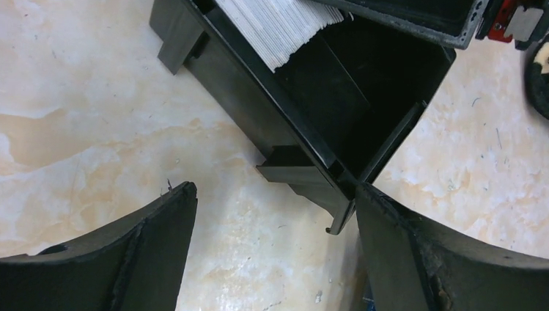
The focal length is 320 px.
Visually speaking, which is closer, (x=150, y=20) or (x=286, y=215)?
(x=150, y=20)

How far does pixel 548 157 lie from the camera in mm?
395

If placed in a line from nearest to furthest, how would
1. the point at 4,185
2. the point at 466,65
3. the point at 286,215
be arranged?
the point at 4,185 → the point at 286,215 → the point at 466,65

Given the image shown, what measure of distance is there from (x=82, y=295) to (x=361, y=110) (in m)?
0.229

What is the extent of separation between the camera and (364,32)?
0.204 meters

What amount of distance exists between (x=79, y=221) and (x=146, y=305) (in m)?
0.098

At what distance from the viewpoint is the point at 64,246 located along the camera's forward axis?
0.075m

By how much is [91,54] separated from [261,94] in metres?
0.105

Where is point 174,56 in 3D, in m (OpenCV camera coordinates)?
(-0.056, -0.055, 0.174)

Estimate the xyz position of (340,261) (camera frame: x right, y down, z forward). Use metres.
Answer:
(0.050, 0.080, 0.241)

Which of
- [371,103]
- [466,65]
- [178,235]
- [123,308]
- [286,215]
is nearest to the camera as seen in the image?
[123,308]

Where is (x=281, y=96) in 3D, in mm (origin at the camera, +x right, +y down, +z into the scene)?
(3, -25, 136)

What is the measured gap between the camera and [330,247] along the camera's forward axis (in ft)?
0.777

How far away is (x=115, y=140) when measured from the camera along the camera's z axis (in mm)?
175

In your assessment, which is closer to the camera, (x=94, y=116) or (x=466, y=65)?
(x=94, y=116)

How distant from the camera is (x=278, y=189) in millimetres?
220

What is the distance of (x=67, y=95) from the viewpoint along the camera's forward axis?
0.542ft

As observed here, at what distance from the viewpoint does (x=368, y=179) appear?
0.189 m

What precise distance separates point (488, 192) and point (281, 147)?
273 mm

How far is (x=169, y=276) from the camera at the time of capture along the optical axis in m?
0.111

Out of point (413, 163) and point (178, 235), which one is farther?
point (413, 163)

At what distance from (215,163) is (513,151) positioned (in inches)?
13.74

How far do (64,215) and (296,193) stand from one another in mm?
136
